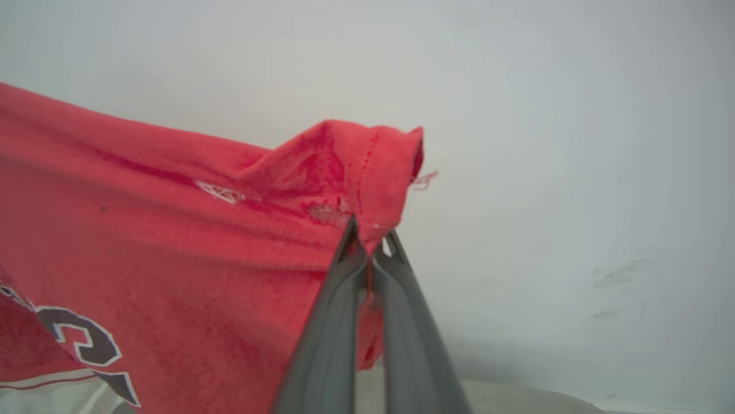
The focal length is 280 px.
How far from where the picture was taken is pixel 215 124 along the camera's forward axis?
382mm

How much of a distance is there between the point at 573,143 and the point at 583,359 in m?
0.431

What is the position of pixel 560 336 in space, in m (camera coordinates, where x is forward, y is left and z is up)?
(0.500, -0.353, -0.242)

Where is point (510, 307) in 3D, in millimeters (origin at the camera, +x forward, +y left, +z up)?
(488, -252, -181)

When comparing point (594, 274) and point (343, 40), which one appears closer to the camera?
point (343, 40)

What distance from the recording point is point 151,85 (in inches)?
14.37

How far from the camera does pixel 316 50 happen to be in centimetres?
32.8

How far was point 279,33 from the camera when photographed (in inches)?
12.70

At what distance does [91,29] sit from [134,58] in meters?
0.062

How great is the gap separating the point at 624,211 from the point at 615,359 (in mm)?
338

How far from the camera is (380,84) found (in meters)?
0.338

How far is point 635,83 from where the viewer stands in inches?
12.05

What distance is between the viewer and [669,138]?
1.071 feet

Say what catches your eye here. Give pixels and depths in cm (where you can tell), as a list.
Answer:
- pale wall [575, 172]: 36.1 cm
- garment [344, 167]

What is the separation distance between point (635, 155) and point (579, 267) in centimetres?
18.3

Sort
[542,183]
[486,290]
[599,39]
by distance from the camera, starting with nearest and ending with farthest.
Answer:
[599,39] < [542,183] < [486,290]

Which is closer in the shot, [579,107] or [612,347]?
[579,107]

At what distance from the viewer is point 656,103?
31.1 cm
